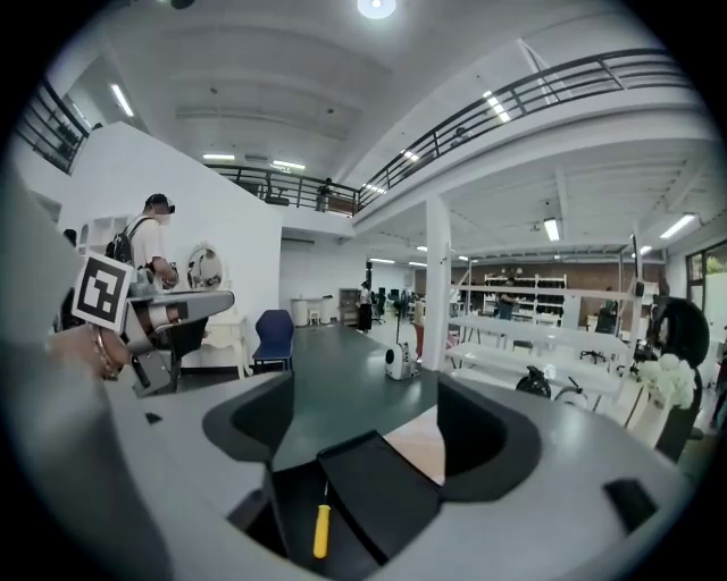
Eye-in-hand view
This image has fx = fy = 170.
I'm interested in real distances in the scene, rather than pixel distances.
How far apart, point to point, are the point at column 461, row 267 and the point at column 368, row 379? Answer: 5.66 meters
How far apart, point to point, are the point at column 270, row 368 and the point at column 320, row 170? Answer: 7.32 meters
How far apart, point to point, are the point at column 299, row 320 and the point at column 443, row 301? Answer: 3.72 meters
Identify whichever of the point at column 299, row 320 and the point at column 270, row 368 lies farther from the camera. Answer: The point at column 299, row 320
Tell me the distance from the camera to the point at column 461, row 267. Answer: 5.95 meters
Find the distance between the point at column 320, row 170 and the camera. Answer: 6.09 meters
